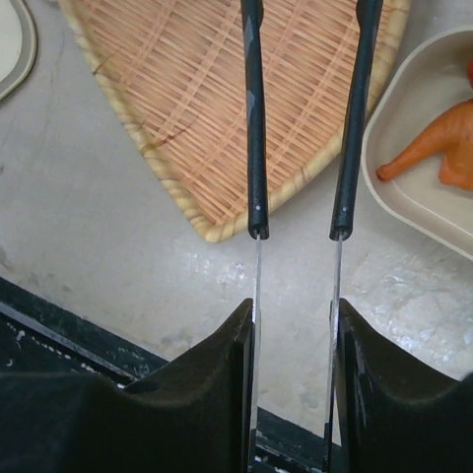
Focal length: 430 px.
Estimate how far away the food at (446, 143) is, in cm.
23.2
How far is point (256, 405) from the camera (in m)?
0.31
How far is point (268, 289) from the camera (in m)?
0.30
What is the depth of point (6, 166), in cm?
35.8
